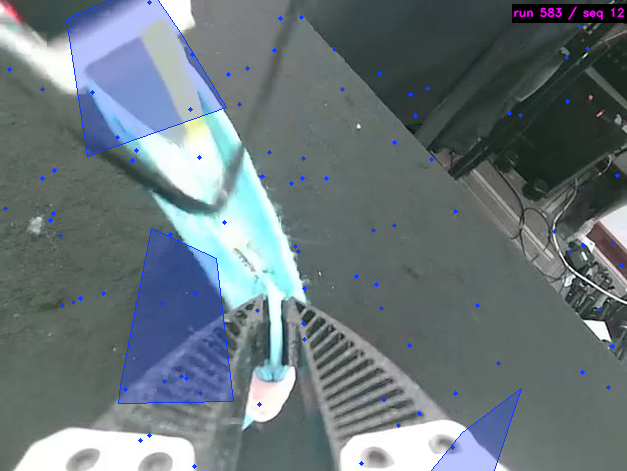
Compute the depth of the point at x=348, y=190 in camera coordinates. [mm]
Depth: 416 mm.
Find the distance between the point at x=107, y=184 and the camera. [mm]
I'd say 339 mm.
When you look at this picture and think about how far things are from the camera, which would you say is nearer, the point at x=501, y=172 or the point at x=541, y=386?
The closer one is the point at x=541, y=386.
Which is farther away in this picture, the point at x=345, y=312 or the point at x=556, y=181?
The point at x=556, y=181 sits farther back.
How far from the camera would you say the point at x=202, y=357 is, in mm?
Roughly 105 mm from the viewpoint.
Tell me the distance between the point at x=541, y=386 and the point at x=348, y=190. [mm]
244 mm
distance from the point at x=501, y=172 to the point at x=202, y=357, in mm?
My estimate is 1701 mm.
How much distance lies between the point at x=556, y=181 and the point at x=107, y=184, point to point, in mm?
roughly 1571 mm
